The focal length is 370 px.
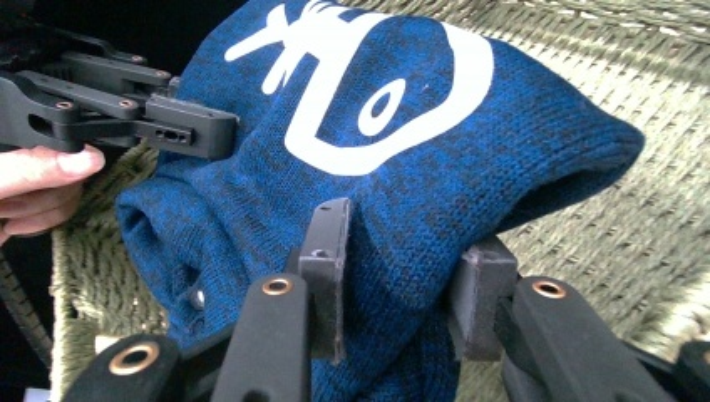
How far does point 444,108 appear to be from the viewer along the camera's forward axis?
99 mm

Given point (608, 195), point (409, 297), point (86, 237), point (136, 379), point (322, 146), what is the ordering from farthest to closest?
1. point (86, 237)
2. point (608, 195)
3. point (322, 146)
4. point (409, 297)
5. point (136, 379)

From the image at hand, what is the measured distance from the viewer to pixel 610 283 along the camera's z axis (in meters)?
0.181

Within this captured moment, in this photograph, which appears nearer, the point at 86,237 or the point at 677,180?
the point at 677,180

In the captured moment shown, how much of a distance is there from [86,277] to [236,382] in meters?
0.215

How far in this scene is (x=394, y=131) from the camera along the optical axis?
11.2 centimetres

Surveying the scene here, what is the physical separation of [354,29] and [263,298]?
0.132 m

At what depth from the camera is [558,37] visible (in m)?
0.282

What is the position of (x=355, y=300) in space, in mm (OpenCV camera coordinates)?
(0, 24, 88)

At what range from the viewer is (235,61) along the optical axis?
0.614ft

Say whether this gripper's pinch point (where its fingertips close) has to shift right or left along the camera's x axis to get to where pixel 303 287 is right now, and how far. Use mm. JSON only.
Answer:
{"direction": "left", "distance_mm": 18}

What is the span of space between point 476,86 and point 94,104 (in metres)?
0.163

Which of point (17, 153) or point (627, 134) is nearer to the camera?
point (627, 134)

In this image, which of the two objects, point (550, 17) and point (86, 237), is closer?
point (86, 237)

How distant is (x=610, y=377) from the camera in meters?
0.050

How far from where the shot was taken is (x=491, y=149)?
84 mm

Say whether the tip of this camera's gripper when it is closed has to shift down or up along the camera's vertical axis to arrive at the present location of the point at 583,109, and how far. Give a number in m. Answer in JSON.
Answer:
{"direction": "up", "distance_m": 0.028}

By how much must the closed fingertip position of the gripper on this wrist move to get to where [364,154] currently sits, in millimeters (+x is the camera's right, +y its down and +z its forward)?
(-5, -24, 23)

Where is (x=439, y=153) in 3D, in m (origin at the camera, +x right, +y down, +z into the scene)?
(0.021, -0.012, 0.091)

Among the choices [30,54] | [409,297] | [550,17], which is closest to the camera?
[409,297]

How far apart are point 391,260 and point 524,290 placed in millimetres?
29

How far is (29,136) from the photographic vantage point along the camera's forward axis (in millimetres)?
156

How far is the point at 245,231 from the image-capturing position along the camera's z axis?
0.487 feet

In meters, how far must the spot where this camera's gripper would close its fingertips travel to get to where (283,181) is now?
0.059

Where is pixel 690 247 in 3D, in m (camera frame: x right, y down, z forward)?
(0.162, 0.022, 0.174)

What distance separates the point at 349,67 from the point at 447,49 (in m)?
0.049

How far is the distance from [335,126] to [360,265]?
3.00 inches
